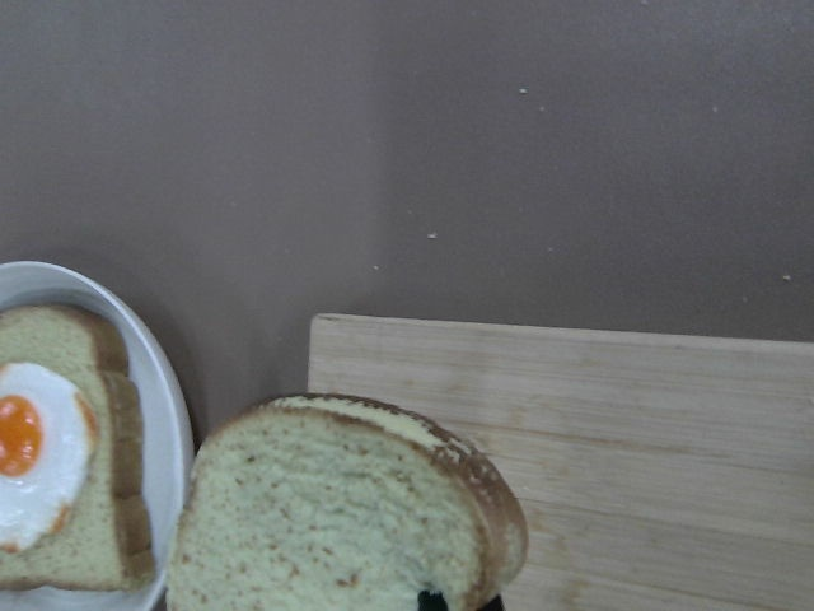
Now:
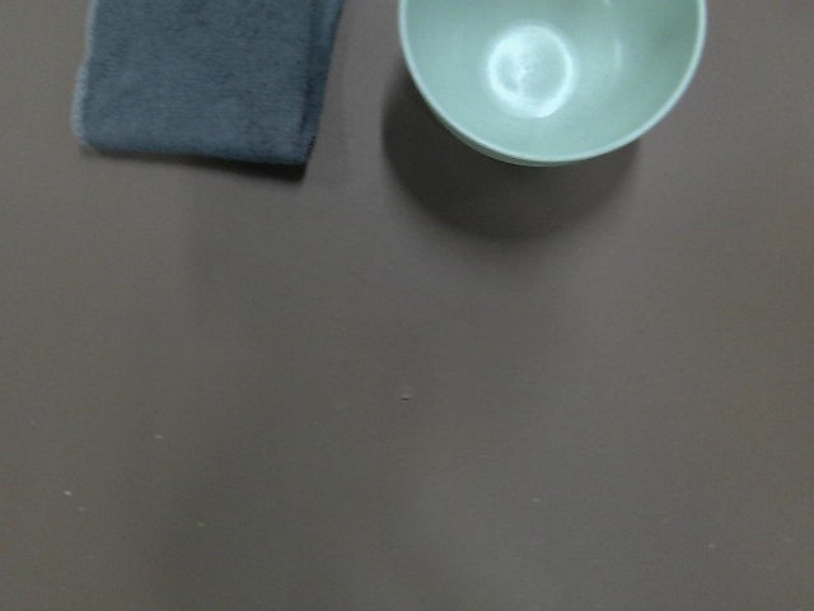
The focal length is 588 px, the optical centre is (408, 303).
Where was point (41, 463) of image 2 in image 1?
[489, 60]
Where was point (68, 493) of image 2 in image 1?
[524, 91]
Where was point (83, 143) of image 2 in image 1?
out of view
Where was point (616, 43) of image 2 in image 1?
out of view
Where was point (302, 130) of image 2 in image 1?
out of view
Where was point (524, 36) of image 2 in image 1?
out of view
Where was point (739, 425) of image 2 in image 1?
out of view
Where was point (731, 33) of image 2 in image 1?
out of view
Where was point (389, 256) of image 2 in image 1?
out of view
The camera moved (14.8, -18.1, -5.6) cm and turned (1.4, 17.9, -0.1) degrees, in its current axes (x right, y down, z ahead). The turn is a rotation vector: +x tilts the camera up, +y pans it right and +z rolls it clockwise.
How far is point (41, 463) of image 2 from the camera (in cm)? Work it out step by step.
In image 1: (489, 60)
Lens distortion: small
Without the rotation = (489, 60) rotated by (-1.4, -17.9, 0.1) degrees = (304, 75)
Disparity in y = 75 − 463 = -388 px
Pixels from centre = 75 − 303 = -228 px
Depth = (focal length × move down − pixels from centre × move ahead) / disparity = (588 × (-18.1) − (-228) × (-5.6)) / (-388) = (-10642.8 − 1276.8) / (-388) = -11919.6 / (-388) = 30.7 cm
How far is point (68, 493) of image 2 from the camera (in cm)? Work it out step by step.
In image 1: (524, 91)
Lens distortion: small
Without the rotation = (524, 91) rotated by (-1.4, -17.9, 0.1) degrees = (339, 110)
Disparity in y = 110 − 493 = -383 px
Pixels from centre = 110 − 303 = -193 px
Depth = (focal length × move down − pixels from centre × move ahead) / disparity = (588 × (-18.1) − (-193) × (-5.6)) / (-383) = (-10642.8 − 1080.8) / (-383) = -11723.6 / (-383) = 30.6 cm
